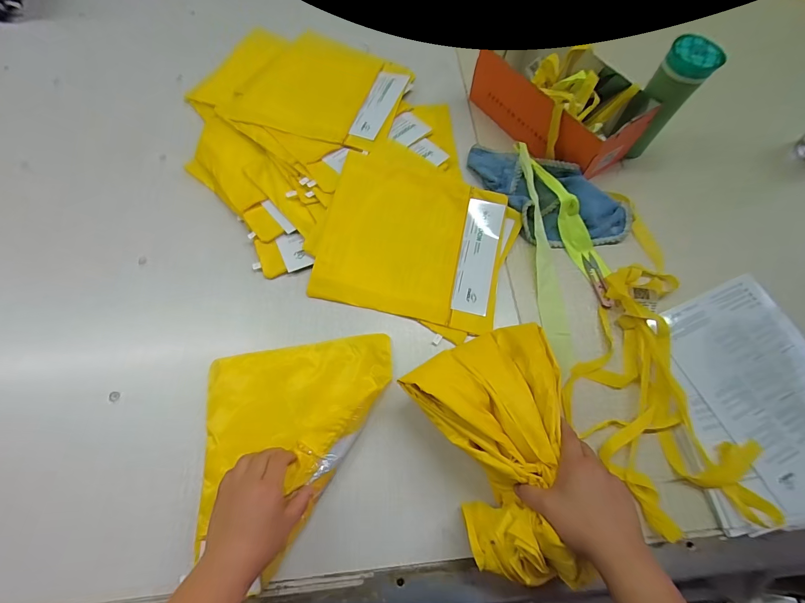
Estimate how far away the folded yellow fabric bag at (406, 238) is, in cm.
57.3
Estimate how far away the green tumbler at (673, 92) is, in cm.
61.8
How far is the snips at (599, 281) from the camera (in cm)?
57.7
